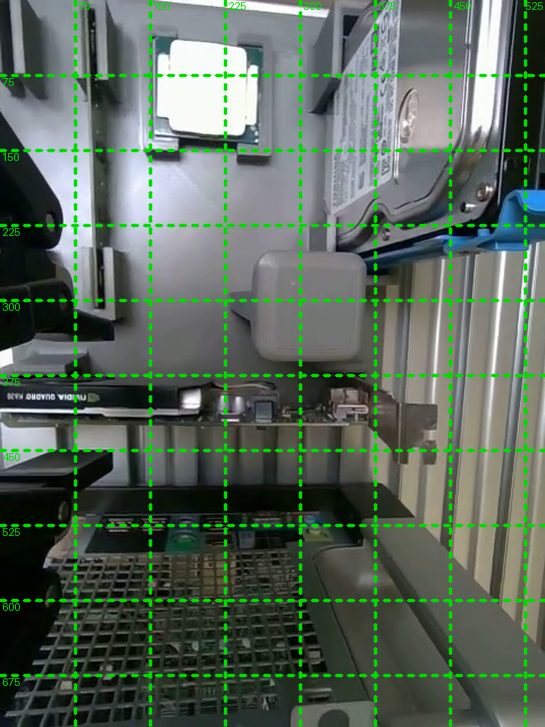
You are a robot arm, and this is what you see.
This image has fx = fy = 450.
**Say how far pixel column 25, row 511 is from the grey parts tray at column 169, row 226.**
7.2 inches

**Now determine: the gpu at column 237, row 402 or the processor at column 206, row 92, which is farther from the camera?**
the processor

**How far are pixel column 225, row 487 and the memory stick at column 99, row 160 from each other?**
7.3 inches

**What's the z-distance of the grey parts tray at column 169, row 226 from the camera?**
9.3 inches

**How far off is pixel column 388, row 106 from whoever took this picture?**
6.0 inches

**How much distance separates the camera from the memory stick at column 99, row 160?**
8.4 inches

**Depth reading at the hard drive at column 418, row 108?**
5.3 inches

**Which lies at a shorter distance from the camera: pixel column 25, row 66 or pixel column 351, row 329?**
pixel column 351, row 329

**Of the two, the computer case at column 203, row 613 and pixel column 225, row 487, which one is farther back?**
pixel column 225, row 487

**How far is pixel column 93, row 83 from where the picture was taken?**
8.0 inches

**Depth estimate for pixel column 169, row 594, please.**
7.2 inches

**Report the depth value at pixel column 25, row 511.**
3.4 inches

